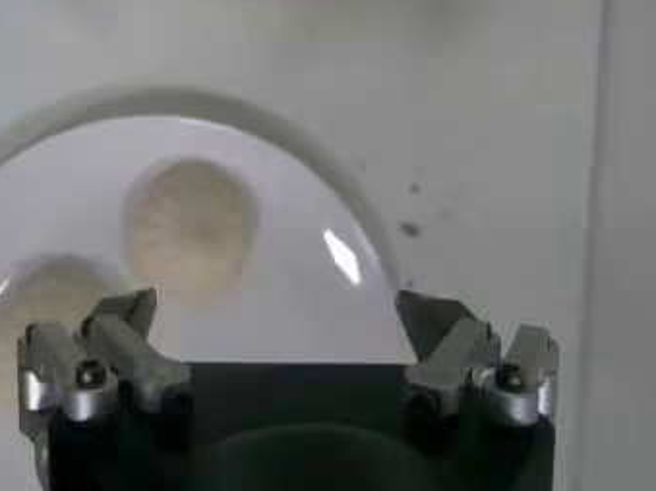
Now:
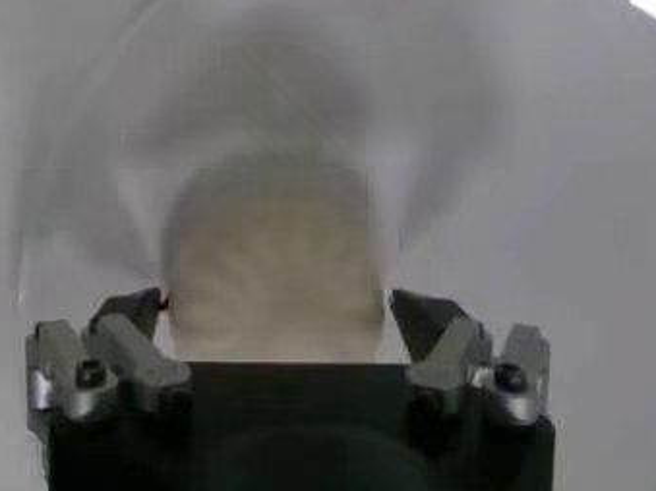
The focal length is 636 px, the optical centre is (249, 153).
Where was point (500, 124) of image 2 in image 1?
[231, 260]
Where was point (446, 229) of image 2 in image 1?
[188, 322]
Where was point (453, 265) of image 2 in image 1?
[189, 348]
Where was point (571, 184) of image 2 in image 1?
[274, 305]
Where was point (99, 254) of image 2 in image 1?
out of view
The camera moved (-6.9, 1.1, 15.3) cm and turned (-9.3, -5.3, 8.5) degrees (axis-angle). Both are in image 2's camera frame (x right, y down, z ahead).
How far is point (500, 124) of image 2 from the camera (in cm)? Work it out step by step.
Same point in image 1: (231, 260)
Lens distortion: small
Corrected for the turn = (231, 260) rotated by (9.3, 5.3, -8.5) degrees = (298, 153)
Disparity in x = 298 - 500 = -202 px
Pixels from centre = 298 - 249 = 49 px
Depth = (focal length · move right - pixels from centre · move ahead) / disparity = (636 · (-6.9) - 49 · 15.3) / (-202) = (-4388.4 - 749.7) / (-202) = -5138.1 / (-202) = 25.4 cm
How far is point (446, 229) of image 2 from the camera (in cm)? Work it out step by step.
Same point in image 1: (188, 322)
Lens distortion: small
Corrected for the turn = (188, 322) rotated by (9.3, 5.3, -8.5) degrees = (265, 218)
Disparity in x = 265 - 446 = -181 px
Pixels from centre = 265 - 249 = 16 px
Depth = (focal length · move right - pixels from centre · move ahead) / disparity = (636 · (-6.9) - 16 · 15.3) / (-181) = (-4388.4 - 244.8) / (-181) = -4633.2 / (-181) = 25.6 cm
